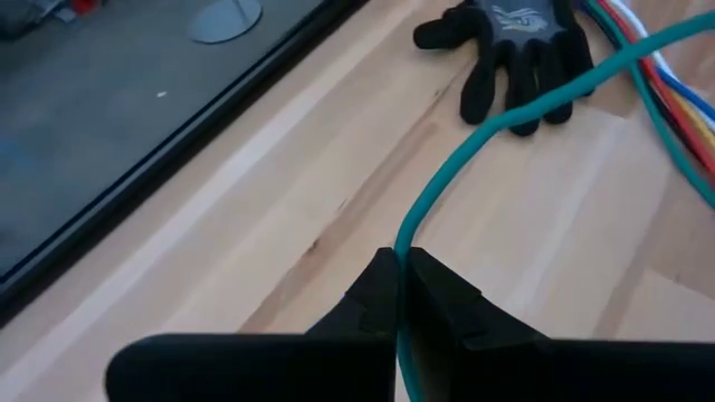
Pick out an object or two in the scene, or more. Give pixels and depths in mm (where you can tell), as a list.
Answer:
- green cord [492,124]
- black work glove [520,46]: 293 mm

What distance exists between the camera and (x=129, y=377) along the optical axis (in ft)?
0.12

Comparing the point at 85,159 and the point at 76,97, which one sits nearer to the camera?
the point at 85,159

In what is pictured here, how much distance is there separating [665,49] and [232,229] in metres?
0.37

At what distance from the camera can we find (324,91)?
12.76 inches

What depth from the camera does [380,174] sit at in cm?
26.8

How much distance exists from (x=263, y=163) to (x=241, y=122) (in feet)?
0.18

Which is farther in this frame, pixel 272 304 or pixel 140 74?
pixel 140 74

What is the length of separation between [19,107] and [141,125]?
0.78 metres

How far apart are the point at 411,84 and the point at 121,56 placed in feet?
7.32

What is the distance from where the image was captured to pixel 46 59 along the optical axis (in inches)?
80.13

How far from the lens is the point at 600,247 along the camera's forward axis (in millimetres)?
218

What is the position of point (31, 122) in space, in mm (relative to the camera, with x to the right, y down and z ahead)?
(-1595, -399, 1734)

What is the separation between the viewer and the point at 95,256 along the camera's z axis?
0.868ft

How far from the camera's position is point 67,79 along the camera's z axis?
1.90 m

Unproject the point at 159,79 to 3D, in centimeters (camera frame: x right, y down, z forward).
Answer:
(-100.3, -62.1, 178.3)

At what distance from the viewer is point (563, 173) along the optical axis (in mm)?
248

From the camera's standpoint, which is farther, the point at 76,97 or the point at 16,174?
the point at 76,97
